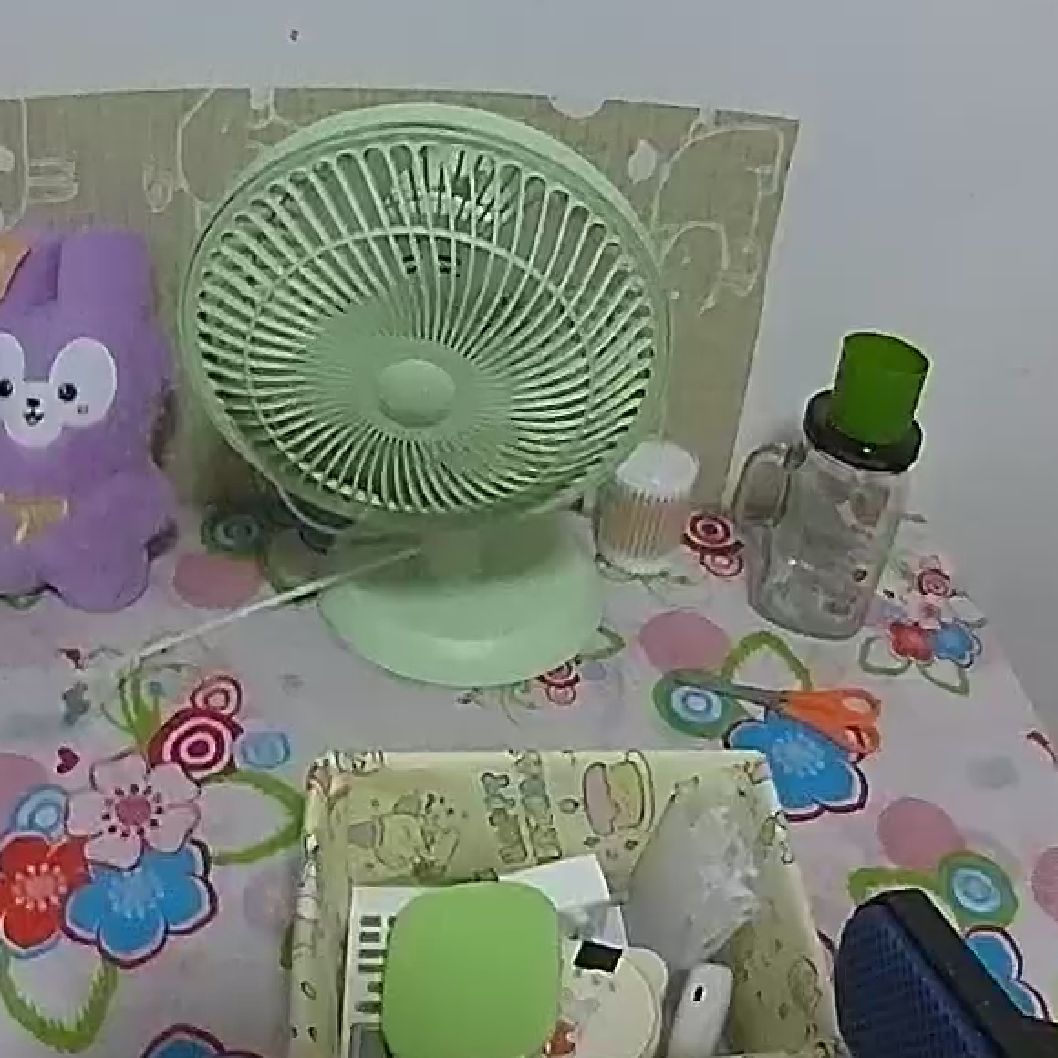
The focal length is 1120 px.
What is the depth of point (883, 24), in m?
0.572
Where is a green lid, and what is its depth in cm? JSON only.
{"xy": [880, 383], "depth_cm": 57.1}
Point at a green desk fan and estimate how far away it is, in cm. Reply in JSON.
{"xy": [435, 382], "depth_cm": 46.8}
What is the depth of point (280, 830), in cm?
55.4
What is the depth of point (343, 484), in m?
0.530
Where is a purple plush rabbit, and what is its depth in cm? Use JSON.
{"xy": [61, 418], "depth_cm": 62.7}
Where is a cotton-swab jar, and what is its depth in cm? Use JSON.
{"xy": [648, 504], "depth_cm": 68.7}
